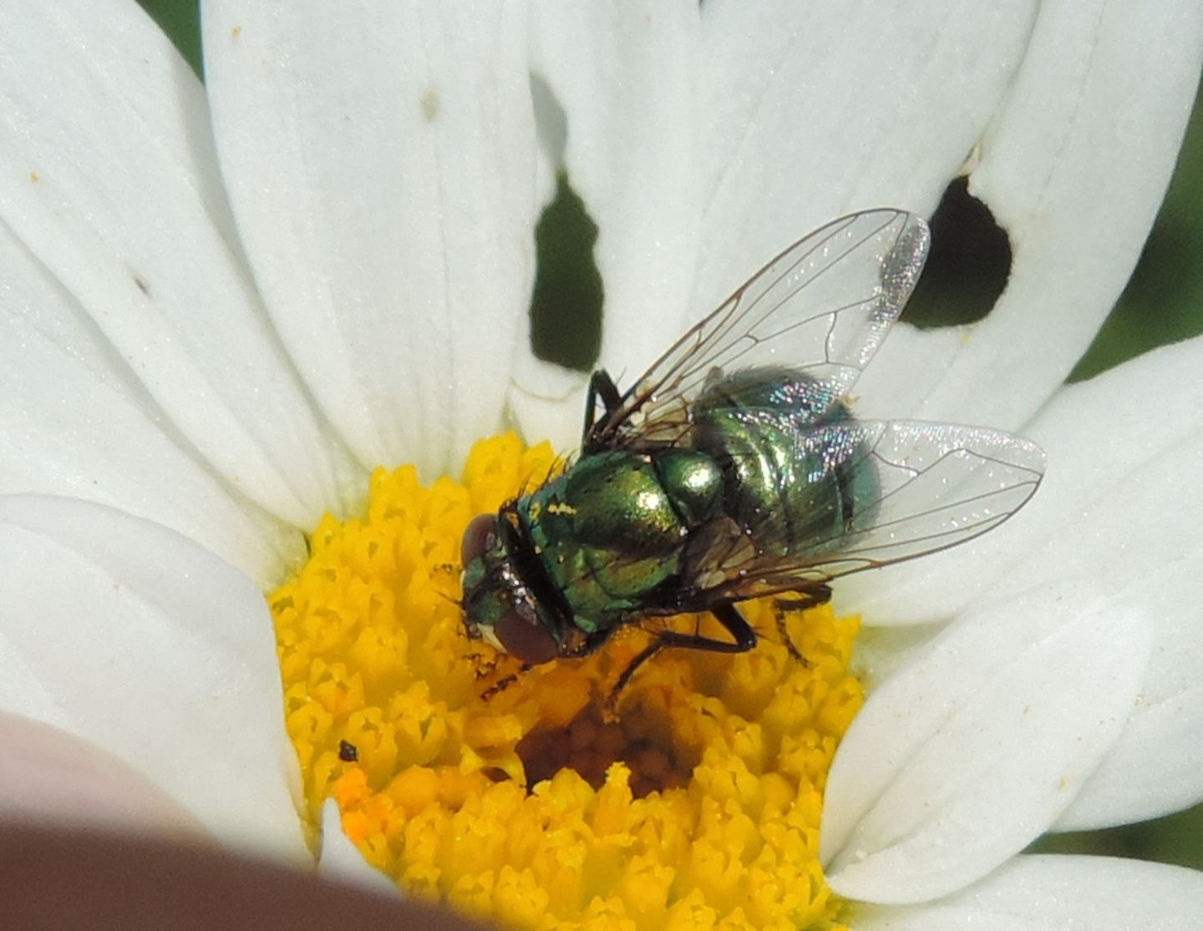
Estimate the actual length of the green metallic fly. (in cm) Maybe 1.1 centimetres.
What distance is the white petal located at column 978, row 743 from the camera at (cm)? I'd say 4.7 centimetres.
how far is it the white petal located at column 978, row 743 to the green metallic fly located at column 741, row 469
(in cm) About 0.7 centimetres, straight-line.
